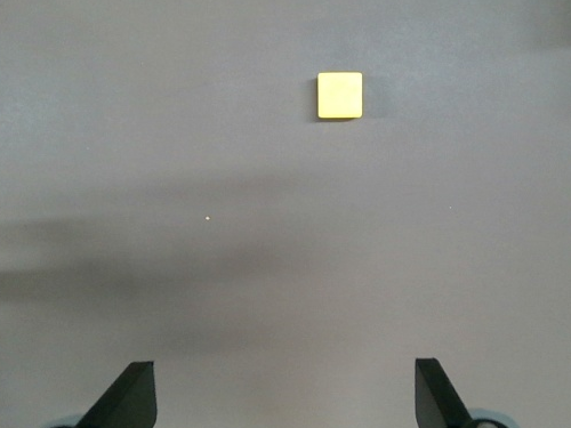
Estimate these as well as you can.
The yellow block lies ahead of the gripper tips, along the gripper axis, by 0.36 metres.
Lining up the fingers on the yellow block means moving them 0.04 metres right and 0.15 metres up.
